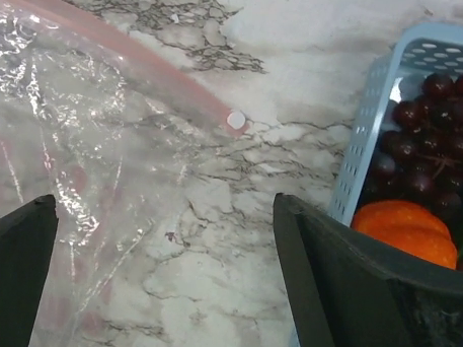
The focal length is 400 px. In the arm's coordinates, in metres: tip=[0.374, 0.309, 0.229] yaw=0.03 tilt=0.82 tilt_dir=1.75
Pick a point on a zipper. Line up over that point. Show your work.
Zipper: at (88, 35)
Where the gripper would land: (215, 160)
Gap right in the image: about -0.076 m
Gap up in the image: about 0.092 m
Image right, in the arm's axes = (cos(yaw), sin(yaw)) = (cos(0.03), sin(0.03)) = (1.000, 0.030)
Image up, in the arm's axes = (-sin(yaw), cos(yaw)) = (-0.030, 1.000)
Move = gap right * image right + gap up * image up = -0.076 * (1.000, 0.030) + 0.092 * (-0.030, 1.000) = (-0.079, 0.090) m
Target = tip + move = (0.374, 0.309) + (-0.079, 0.090) = (0.295, 0.399) m
Length of the move = sqrt((-0.079)^2 + 0.090^2) = 0.120 m
Lined up before the move (within 0.02 m)? 0.120 >= 0.02, so no
